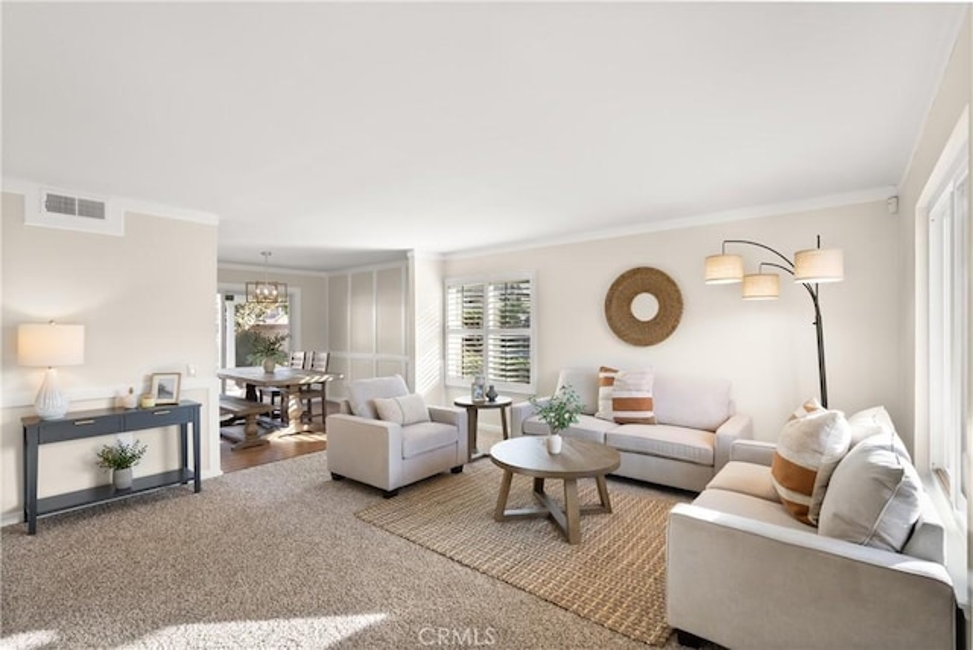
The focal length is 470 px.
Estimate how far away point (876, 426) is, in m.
2.30
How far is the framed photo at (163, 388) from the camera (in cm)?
385.9
